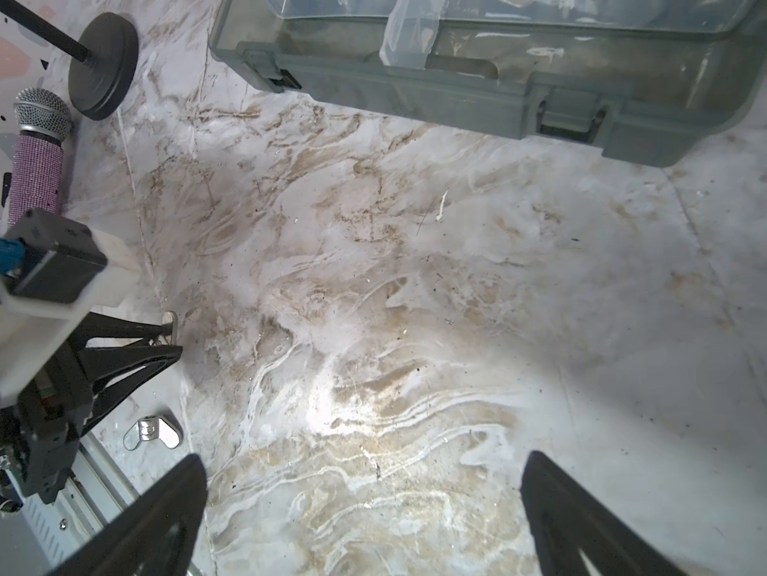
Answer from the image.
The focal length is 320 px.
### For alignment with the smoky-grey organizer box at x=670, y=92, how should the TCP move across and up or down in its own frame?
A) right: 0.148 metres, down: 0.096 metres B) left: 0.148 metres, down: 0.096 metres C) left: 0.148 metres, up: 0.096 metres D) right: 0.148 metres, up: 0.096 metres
D

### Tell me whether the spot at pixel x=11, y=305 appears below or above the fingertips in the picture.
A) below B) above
B

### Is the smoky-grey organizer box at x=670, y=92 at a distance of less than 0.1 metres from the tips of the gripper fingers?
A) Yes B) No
B

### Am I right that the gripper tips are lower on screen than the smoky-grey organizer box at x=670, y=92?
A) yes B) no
A

